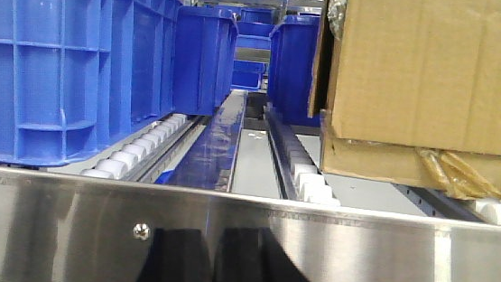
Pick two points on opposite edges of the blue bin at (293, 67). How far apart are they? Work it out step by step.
Actual span ≈ 17.6 cm
Endpoints: (293, 15), (293, 124)
Span in the image = 124 - 15 = 109 px
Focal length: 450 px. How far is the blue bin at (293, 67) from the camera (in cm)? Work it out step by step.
Depth = focal length × actual span / span in the image = 450 × 17.6 / 109 = 72.7 cm
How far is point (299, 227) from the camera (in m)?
0.226
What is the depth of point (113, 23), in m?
0.375
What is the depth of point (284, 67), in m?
0.708
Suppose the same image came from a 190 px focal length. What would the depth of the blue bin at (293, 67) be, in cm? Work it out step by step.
Depth = focal length × actual span / span in the image = 190 × 17.6 / 109 = 30.7 cm
